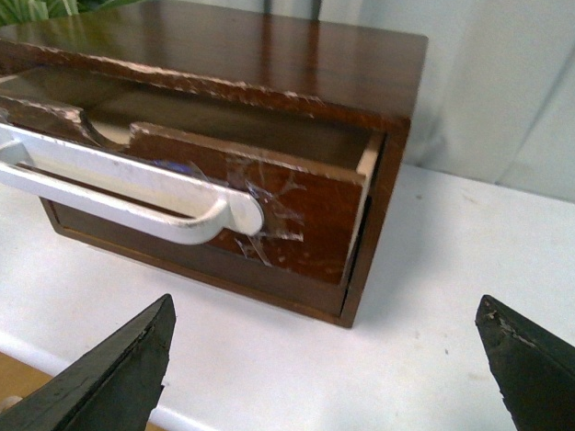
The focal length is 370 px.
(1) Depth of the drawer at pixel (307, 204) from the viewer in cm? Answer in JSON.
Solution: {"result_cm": 20.3}
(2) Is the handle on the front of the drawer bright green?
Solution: No, the handle is white.
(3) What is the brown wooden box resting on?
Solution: The brown wooden box is resting on a white surface.
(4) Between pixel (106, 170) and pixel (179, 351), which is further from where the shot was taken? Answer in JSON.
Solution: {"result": "pixel (179, 351)"}
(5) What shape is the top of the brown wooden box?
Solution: Flat and rectangular
